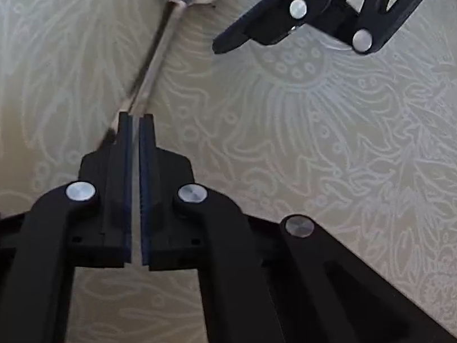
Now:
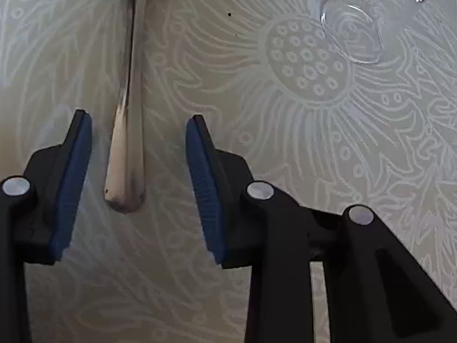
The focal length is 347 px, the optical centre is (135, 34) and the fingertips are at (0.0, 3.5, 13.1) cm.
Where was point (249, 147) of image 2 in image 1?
[235, 126]
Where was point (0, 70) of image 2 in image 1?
[5, 60]
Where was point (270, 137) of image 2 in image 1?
[253, 116]
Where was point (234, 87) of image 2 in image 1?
[219, 71]
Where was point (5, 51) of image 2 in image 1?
[8, 42]
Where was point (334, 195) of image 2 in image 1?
[315, 170]
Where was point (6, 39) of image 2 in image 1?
[9, 32]
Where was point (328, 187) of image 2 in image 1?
[309, 162]
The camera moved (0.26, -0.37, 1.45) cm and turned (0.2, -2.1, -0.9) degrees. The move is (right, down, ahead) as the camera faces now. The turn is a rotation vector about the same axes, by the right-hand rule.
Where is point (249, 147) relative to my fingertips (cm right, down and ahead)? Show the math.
Same point in image 1: (235, 126)
Lens distortion: too large to triangulate
Depth by eye ≈ 12.5 cm
Right of the camera ≈ 4.5 cm
Down from the camera ≈ 4.4 cm
From the fingertips = (right, down, depth) − fingertips = (4.5, 4.4, 12.5) − (0.0, 3.5, 13.1) = (4.5, 0.9, -0.6) cm
Would the fingertips close on that exact spot? maybe
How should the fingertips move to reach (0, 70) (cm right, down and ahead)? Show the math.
Same point in image 1: (5, 60)
Lens distortion: small
Corrected for the turn = (5, 60) rotated by (-0.2, 2.1, 0.9) degrees = (19, 59)
Parallax in x = 19 − 0 = 19 px
Pixels from centre = 19 − 135 = -116 px
Depth = (focal length × move right − pixels from centre × move ahead) ÷ parallax = (347 × 0.26 − (-116) × 1.45) ÷ 19 = (90.22 − (-168.2)) ÷ 19 = 258.42 ÷ 19 = 13.6 cm
Right of the camera ≈ -5.6 cm
Down from the camera ≈ 1.5 cm
From the fingertips = (right, down, depth) − fingertips = (-5.6, 1.5, 13.6) − (0.0, 3.5, 13.1) = (-5.6, -2.0, 0.5) cm
Would the fingertips close on that exact spot? no
